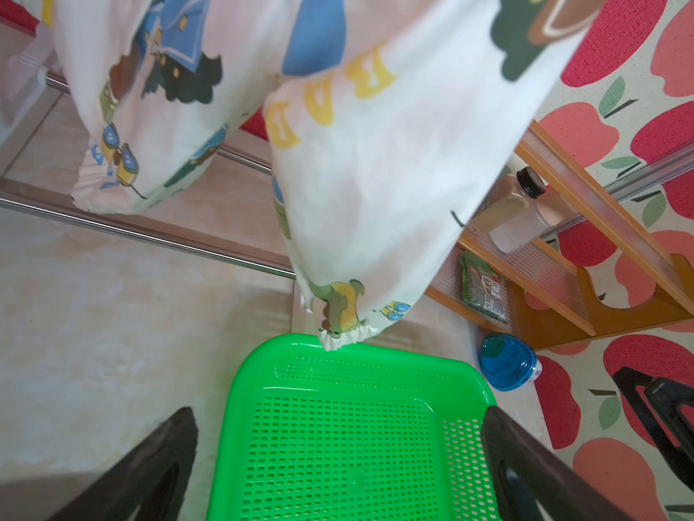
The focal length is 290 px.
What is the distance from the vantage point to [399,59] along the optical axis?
6.9 cm

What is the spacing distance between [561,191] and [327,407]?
1.218 ft

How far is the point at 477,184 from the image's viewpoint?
0.10 meters

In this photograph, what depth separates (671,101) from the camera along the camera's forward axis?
1.661 ft

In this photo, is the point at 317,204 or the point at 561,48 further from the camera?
the point at 317,204

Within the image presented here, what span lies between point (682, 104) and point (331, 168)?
0.75 metres

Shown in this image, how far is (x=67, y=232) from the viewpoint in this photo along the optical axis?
308mm

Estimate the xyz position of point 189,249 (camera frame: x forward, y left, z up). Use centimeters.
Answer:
(35.3, 19.4, 1.3)

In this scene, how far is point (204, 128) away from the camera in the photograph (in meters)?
0.13

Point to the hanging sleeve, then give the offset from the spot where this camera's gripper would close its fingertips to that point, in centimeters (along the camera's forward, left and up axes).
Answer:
(380, 180), offset (0.0, -1.3, 7.4)

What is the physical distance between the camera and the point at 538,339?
2.063ft

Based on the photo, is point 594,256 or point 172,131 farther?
point 594,256

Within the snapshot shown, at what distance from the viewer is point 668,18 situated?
0.41 metres

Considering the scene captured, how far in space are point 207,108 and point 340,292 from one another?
0.11 m

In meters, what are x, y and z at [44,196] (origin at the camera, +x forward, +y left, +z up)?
(0.309, 0.331, 0.065)

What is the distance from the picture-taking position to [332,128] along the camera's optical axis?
82 mm

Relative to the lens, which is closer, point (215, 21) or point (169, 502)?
point (169, 502)

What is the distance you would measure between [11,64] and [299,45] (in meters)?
0.43
